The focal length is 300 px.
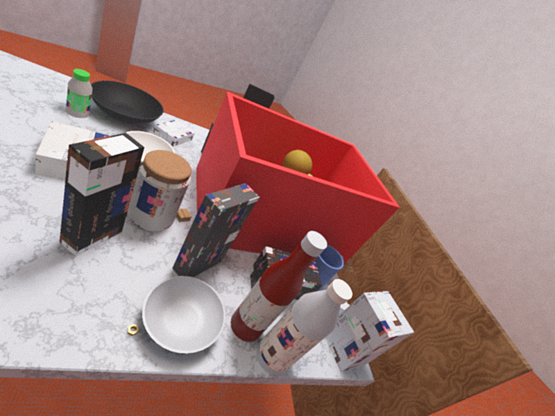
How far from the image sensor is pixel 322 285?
2.115 feet

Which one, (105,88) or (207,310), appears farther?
(105,88)

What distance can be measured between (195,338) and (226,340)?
2.05 inches

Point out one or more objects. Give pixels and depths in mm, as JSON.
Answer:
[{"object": "box", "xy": [367, 330], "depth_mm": 500}, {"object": "bottle", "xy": [302, 328], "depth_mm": 406}, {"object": "bowl", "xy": [184, 314], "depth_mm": 473}]

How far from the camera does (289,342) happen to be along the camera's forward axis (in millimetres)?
426

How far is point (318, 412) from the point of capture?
3.762 ft

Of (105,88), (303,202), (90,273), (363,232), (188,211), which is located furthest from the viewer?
(105,88)

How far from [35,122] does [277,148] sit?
53.4 centimetres

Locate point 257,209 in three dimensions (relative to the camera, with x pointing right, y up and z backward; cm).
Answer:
(-3.8, -0.2, -56.5)

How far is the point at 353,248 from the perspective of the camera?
0.72 m

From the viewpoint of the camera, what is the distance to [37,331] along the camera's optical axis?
371mm

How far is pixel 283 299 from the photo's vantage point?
16.62 inches

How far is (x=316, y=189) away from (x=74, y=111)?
592 millimetres

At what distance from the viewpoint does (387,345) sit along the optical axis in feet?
1.66

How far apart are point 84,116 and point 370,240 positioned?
99.1cm

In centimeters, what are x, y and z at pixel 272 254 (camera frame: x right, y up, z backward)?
(-0.9, -8.9, -56.4)

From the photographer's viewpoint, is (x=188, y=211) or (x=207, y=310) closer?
(x=207, y=310)

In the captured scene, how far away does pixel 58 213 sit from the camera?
1.643ft
